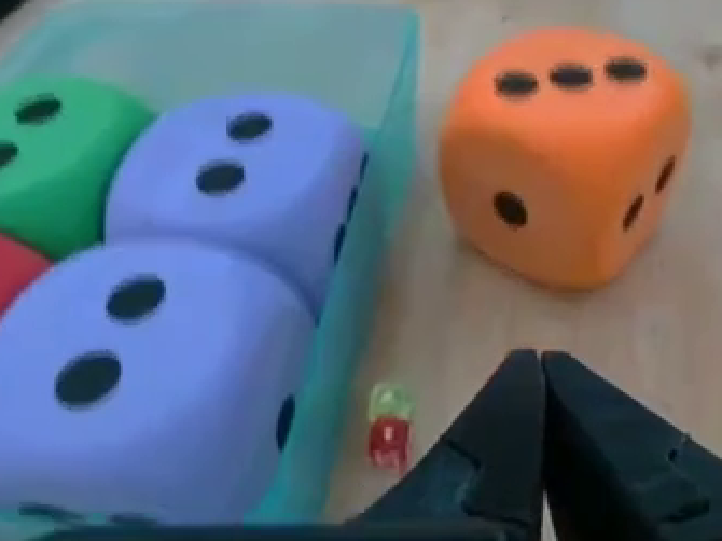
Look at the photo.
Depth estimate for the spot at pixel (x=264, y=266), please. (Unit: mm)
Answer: 214
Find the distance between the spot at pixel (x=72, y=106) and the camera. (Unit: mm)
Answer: 266
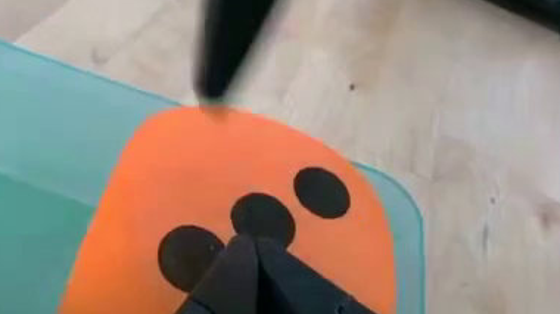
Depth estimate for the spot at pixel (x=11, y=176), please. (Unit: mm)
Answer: 169
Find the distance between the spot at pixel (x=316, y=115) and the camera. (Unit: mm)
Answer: 238
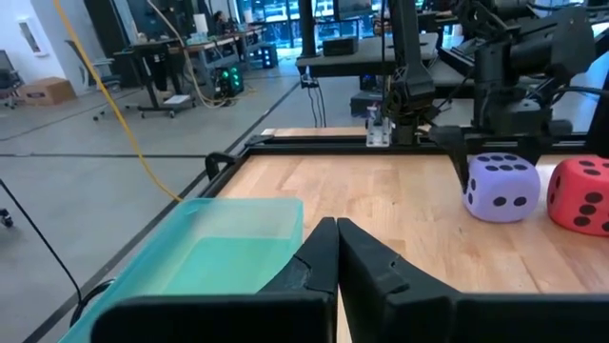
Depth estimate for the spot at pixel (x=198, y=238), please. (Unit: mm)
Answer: 471
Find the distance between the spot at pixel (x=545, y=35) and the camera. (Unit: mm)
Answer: 353
